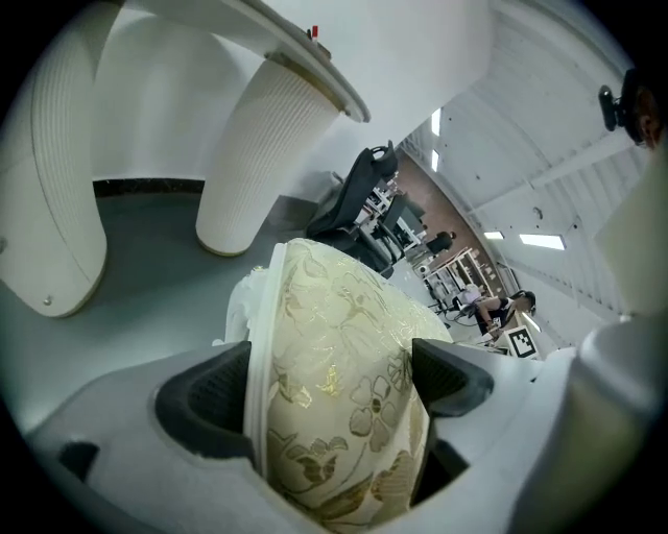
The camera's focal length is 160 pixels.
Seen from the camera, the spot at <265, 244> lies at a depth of 32.8 in.
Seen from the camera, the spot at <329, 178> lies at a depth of 52.1 in.
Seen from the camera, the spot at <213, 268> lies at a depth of 21.9 in.
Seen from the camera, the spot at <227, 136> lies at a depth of 12.5 in.
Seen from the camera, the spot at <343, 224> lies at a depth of 43.9 in.
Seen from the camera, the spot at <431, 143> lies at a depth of 131.8 in.
